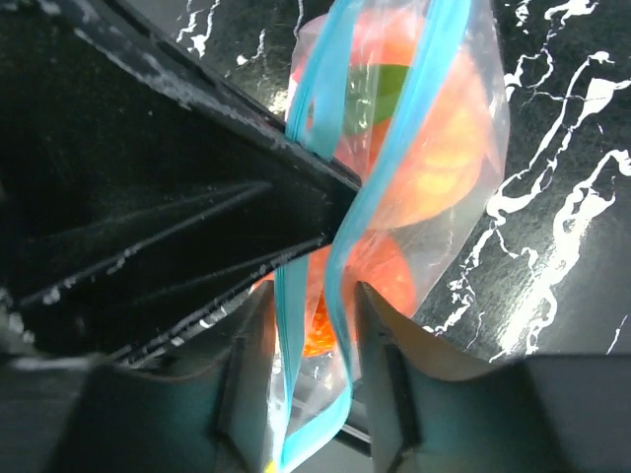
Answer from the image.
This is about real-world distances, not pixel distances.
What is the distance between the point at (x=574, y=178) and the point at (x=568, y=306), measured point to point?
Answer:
About 8.2 centimeters.
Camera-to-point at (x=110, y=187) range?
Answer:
About 6.1 centimeters from the camera.
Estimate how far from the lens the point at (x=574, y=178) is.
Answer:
Estimated at 22.5 centimeters.
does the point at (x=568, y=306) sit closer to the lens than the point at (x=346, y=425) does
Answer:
yep
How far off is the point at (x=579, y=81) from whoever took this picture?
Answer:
21.1 centimeters.
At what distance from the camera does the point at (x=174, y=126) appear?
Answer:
Estimated at 6.1 centimeters.
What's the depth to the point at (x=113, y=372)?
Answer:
Maybe 3.9 centimeters.
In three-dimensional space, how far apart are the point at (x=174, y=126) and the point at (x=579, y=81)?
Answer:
Around 23.5 centimeters.
